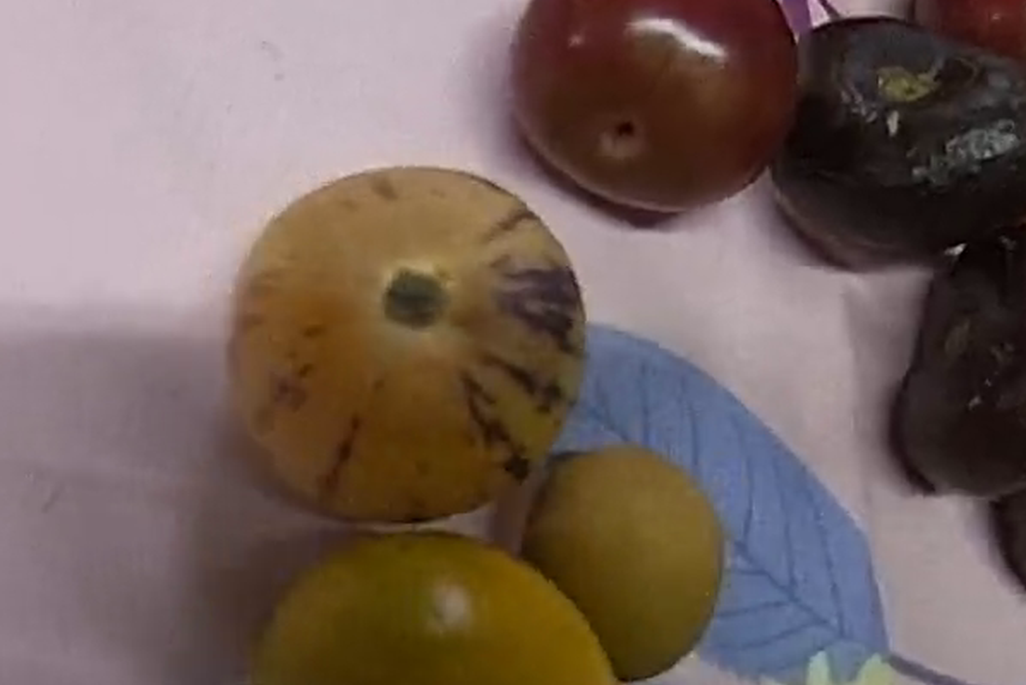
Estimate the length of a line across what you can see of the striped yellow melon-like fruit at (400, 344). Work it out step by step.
Real size ~ 3.9 cm
Edges: (230, 344), (584, 344)
Size in pixels = 584 - 230 = 354 px
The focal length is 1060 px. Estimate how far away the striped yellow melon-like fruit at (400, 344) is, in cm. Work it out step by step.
Depth = focal length * real size / size in pixels = 1060 * 3.9 / 354 = 11.7 cm
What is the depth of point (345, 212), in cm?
11.3
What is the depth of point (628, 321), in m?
0.151
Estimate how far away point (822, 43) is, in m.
0.150
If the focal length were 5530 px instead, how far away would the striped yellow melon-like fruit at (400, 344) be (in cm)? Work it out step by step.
Depth = focal length * real size / size in pixels = 5530 * 3.9 / 354 = 60.9 cm
